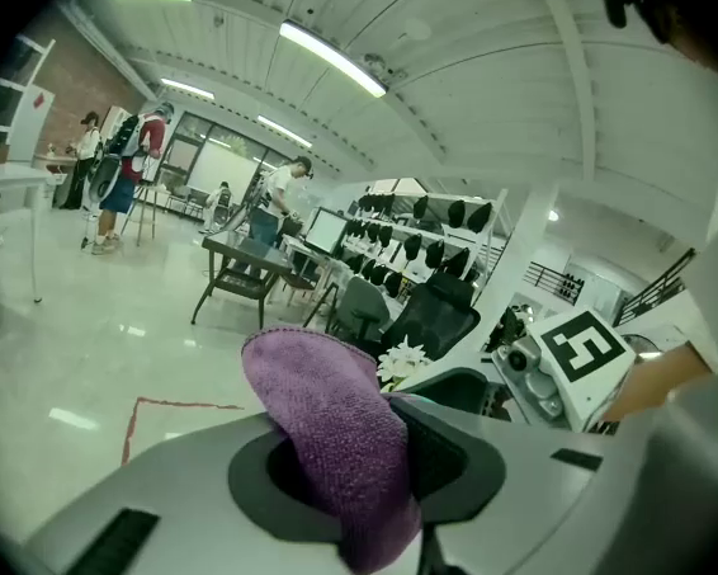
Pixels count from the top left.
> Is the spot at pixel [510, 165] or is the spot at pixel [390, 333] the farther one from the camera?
spot at pixel [510, 165]
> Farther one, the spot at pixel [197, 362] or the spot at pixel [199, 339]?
spot at pixel [199, 339]
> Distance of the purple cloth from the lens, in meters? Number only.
0.06
